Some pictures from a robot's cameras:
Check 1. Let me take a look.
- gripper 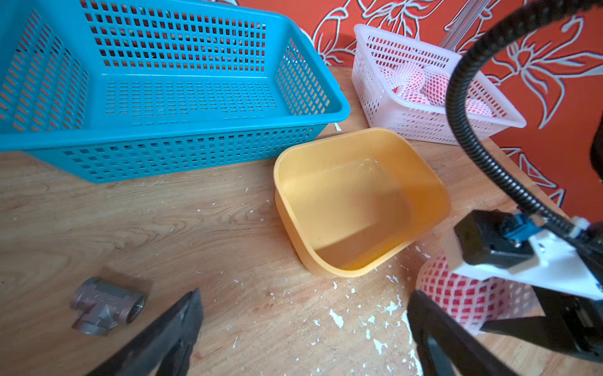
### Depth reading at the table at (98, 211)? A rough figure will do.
About 0.23 m.

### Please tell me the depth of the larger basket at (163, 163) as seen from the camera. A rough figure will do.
About 0.24 m.

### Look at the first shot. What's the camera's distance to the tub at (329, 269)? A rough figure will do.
About 0.20 m.

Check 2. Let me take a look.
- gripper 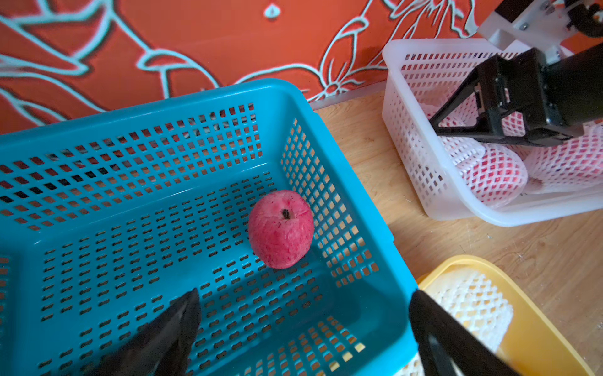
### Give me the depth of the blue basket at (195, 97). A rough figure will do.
About 0.21 m.

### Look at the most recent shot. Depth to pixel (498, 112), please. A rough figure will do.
About 0.21 m.

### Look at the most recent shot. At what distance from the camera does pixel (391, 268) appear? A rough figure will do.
About 0.16 m.

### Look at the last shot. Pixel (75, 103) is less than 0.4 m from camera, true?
Yes.

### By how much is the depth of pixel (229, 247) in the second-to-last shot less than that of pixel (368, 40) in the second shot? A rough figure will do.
0.11 m.

